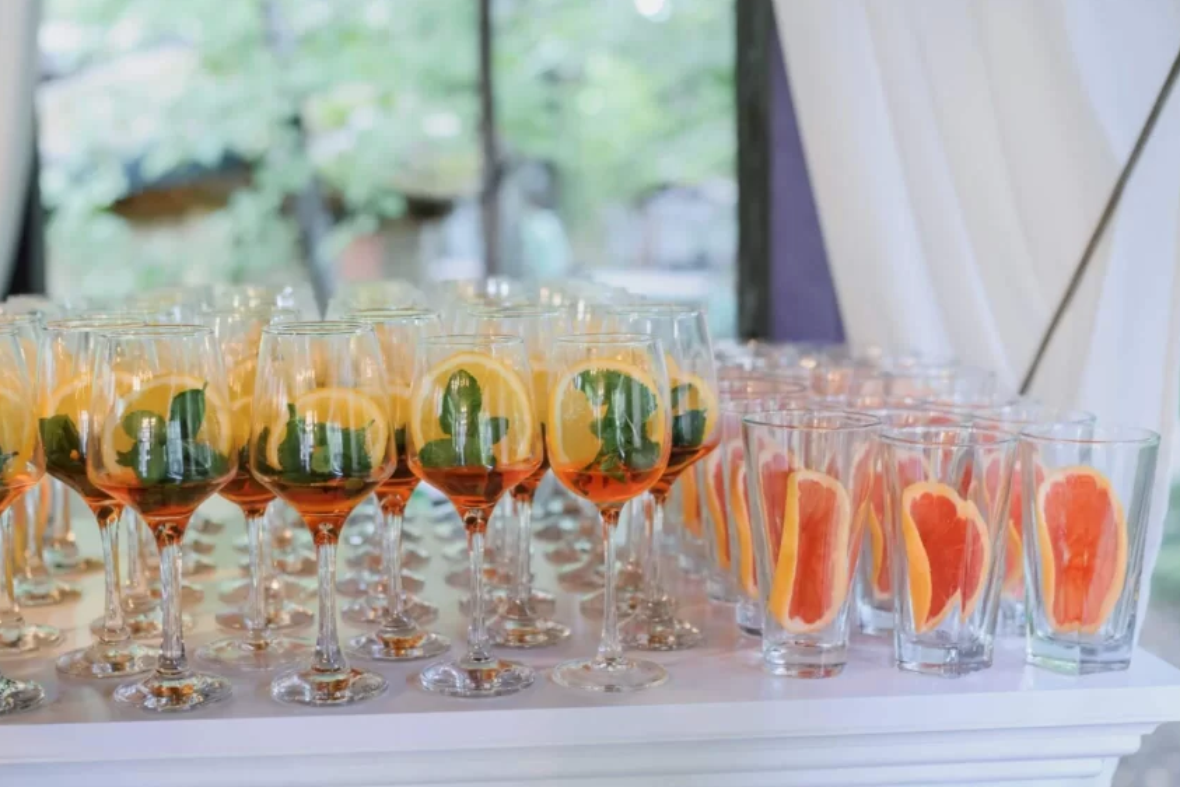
Give me the range from the camera to the drinking glass at (x=164, y=471). (in mm) Number only.
1152

Give me the range from the camera to the grapefruit slice at (x=1079, y=548). (in mm) Number only.
1191

Give me the range from the camera to the green mint sprig at (x=318, y=453). (in mm) Number only.
1155

Give me the range from the camera to the tall tumbler glass at (x=808, y=530). (in mm) Number only.
1204

What does the tall tumbler glass at (x=808, y=530) measure across in mm? Number only.
61

Tell me the width of the drinking glass at (x=164, y=471) in the real world. (in mm) Number only.
75

What's the minimum gripper opening that fits around the grapefruit slice at (x=1079, y=548) in mm? Number only.
47

